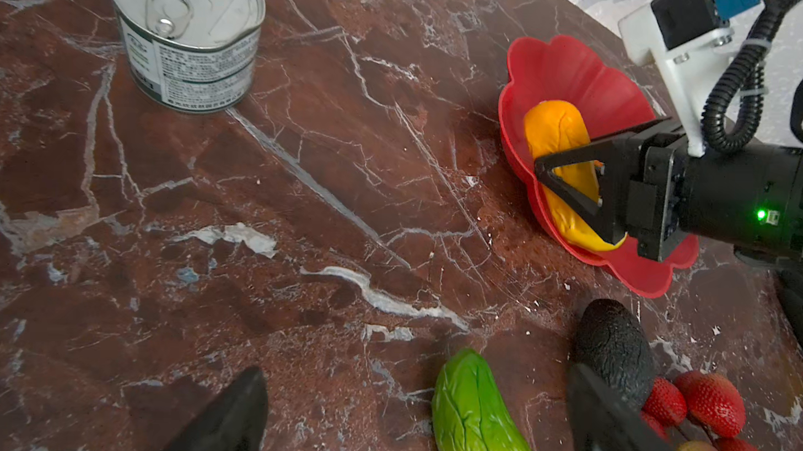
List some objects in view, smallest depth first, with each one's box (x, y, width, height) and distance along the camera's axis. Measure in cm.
1. dark avocado: [574, 298, 82, 113], 28.0 cm
2. red strawberry: [683, 373, 63, 64], 28.5 cm
3. red strawberry: [643, 377, 44, 49], 29.1 cm
4. red flower-shaped bowl: [498, 36, 201, 262], 42.9 cm

